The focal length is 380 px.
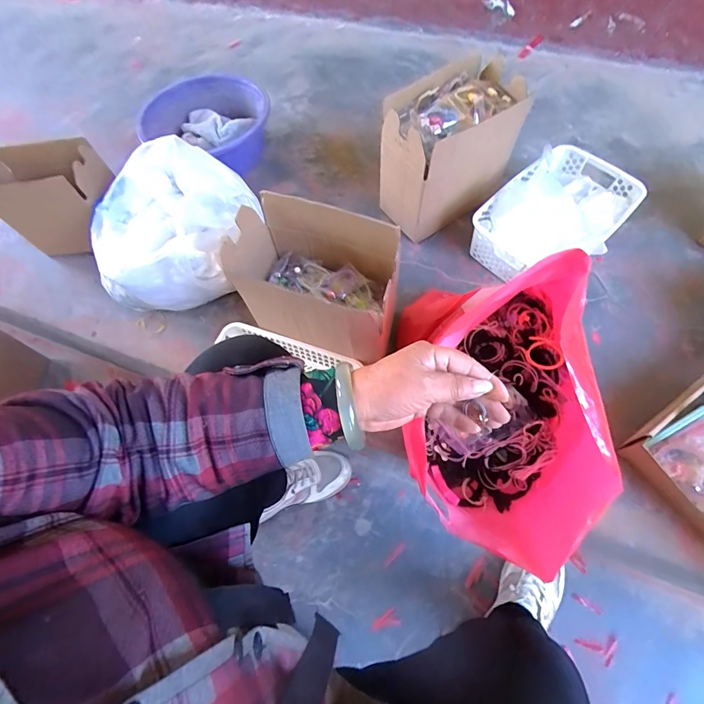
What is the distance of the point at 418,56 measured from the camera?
110.8cm

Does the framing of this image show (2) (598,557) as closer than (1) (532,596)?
No

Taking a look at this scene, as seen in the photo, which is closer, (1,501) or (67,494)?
(1,501)

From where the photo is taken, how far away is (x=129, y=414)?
310 millimetres

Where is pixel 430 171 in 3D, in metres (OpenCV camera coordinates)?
(0.128, -0.295, 0.623)

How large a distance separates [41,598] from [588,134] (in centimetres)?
117.5

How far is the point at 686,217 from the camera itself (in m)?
0.776

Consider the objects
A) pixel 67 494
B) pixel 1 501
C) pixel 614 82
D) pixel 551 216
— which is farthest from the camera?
pixel 614 82

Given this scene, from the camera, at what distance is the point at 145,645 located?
7.89 inches

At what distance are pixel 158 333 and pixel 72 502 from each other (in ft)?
1.762

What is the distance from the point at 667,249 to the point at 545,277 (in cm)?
50.7

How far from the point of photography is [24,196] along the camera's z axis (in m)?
0.719

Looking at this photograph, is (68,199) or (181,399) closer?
(181,399)

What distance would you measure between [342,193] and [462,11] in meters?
0.669

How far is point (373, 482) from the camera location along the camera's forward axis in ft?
2.550

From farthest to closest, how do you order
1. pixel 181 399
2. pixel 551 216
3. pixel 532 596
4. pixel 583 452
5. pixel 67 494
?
pixel 551 216
pixel 532 596
pixel 583 452
pixel 181 399
pixel 67 494

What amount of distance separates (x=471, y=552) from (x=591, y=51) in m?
1.262

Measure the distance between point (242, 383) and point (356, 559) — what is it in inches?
21.32

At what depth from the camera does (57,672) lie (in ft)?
0.547

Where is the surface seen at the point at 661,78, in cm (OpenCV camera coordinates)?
(79.2, -69.8, 97.7)

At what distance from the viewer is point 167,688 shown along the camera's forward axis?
7.46 inches

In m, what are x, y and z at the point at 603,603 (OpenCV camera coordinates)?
(0.439, 0.439, 0.666)

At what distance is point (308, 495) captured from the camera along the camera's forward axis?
0.730 meters
